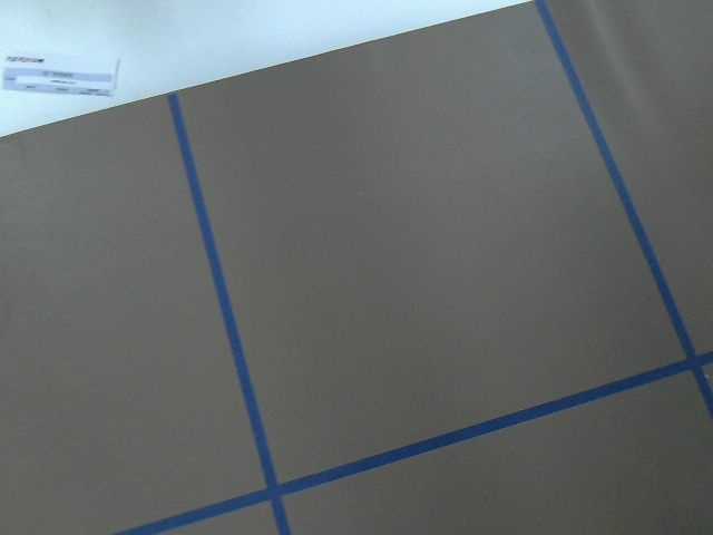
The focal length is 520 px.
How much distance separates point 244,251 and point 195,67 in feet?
0.961

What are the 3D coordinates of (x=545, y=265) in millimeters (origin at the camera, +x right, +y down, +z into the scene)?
(182, -4, 498)

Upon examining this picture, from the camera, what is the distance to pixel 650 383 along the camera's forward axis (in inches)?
18.76

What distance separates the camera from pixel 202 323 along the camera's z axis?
48.6cm

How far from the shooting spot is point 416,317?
1.601 ft

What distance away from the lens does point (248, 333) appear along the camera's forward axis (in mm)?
484

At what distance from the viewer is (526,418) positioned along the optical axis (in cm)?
47.1

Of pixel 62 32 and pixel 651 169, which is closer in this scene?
pixel 651 169

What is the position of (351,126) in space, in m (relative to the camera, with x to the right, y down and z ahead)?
(-0.005, -0.145, 0.525)

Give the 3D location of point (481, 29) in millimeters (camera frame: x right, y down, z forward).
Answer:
(133, -254, 547)

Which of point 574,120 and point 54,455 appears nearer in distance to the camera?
point 54,455

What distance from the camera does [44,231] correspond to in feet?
1.648

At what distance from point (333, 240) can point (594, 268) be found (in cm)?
25.3

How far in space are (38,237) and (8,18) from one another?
0.361 m

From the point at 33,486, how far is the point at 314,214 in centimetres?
35.2

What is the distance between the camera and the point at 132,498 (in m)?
0.456

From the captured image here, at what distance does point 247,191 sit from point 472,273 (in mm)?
234

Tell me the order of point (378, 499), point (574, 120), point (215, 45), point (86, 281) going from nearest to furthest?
point (378, 499) → point (86, 281) → point (574, 120) → point (215, 45)

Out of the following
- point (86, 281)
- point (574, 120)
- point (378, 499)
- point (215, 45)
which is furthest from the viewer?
point (215, 45)

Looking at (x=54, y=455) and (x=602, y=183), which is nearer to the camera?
(x=54, y=455)

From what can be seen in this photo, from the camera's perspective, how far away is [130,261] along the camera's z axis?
49.7 centimetres

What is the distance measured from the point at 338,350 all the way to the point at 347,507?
137 millimetres

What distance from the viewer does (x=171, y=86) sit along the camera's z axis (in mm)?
641
